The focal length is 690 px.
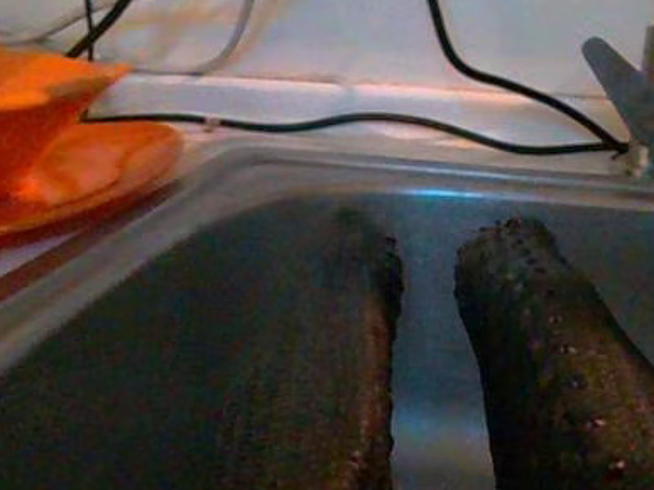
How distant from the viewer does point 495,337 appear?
0.256 feet

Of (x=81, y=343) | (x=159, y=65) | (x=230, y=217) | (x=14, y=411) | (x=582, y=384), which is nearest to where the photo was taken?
(x=582, y=384)

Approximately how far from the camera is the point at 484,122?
44.9 centimetres

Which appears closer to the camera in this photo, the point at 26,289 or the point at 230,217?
the point at 26,289

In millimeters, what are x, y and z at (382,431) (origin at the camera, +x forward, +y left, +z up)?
(64, -5, -17)

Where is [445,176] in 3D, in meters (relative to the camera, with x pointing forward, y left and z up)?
(0.398, -0.071, 0.041)

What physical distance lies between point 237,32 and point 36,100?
22.7cm

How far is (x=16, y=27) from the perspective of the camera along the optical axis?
0.541 metres

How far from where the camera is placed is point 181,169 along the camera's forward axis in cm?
39.9

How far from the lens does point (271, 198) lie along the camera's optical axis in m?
0.377

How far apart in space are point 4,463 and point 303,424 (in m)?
0.187

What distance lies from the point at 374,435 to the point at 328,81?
44.6 centimetres

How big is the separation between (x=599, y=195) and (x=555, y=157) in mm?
66

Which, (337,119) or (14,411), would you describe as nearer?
(14,411)

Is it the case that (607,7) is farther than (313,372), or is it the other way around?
(607,7)

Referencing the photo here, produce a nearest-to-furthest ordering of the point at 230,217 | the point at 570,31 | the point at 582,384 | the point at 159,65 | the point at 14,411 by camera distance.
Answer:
the point at 582,384, the point at 14,411, the point at 230,217, the point at 570,31, the point at 159,65

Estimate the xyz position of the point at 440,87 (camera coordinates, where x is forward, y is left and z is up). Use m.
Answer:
(0.465, -0.080, 0.112)

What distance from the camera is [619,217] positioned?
1.190 feet

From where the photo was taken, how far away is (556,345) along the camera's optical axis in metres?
0.069

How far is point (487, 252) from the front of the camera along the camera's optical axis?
0.090 m

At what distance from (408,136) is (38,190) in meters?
0.239

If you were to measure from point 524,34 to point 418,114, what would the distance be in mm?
89

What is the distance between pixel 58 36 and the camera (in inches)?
20.67
